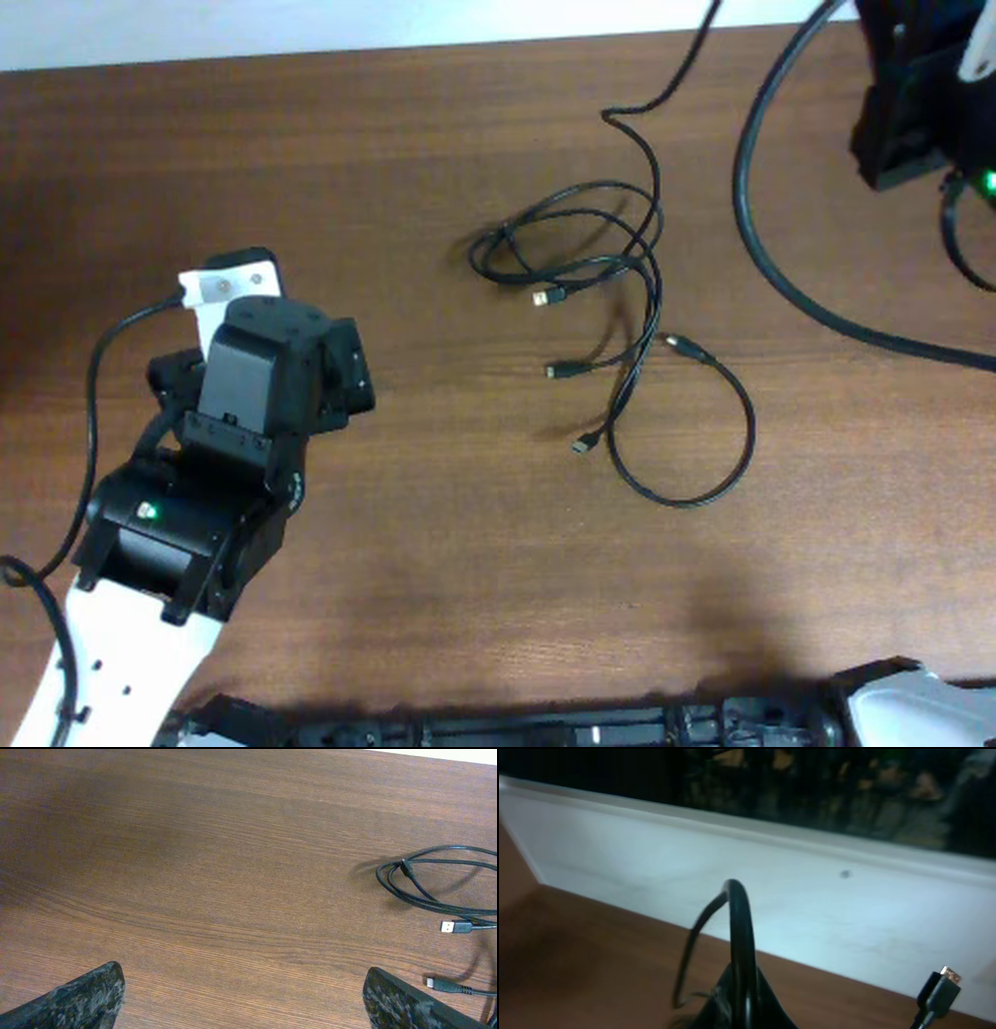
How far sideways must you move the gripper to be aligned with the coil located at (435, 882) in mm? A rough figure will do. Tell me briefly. Just about 280 mm to the right.
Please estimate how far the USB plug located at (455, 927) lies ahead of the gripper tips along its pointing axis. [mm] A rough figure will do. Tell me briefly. 218 mm forward.
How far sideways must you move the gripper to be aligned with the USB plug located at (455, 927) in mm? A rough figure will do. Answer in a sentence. I'd say 287 mm to the right.
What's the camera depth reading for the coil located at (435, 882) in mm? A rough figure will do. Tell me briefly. Maybe 375 mm.
